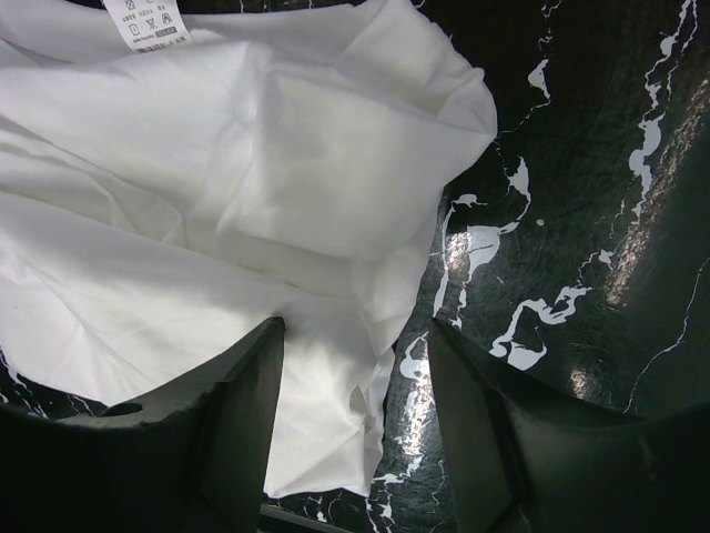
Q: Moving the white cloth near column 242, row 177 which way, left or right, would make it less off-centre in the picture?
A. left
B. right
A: B
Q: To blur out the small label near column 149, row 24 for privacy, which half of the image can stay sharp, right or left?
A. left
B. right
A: B
